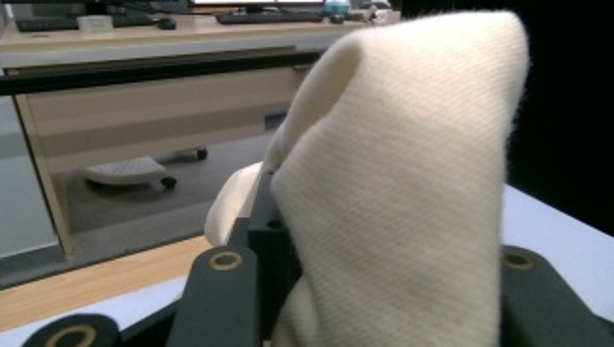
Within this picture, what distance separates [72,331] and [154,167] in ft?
6.37

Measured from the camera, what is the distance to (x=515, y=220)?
606mm

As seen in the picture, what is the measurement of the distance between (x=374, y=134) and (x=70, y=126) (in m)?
1.49

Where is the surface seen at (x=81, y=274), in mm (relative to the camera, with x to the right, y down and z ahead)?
(-279, 126, 500)

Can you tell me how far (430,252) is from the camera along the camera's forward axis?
0.198 feet

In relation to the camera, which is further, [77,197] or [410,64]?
[77,197]

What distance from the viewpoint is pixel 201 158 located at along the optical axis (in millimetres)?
2217

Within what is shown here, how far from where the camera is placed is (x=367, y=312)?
6.3 cm

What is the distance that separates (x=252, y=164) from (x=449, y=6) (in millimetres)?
1210

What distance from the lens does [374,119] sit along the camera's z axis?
6.1cm

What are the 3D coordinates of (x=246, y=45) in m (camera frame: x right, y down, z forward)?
(-0.213, -0.451, 1.436)

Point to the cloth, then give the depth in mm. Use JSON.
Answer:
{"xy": [410, 135], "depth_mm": 60}

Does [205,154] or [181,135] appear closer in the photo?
[181,135]

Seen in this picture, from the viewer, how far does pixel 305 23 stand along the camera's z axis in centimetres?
167.9

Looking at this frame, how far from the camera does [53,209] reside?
1367mm

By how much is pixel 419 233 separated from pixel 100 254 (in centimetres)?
162.7

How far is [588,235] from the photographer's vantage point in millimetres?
573

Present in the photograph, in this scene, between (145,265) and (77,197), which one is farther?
(77,197)
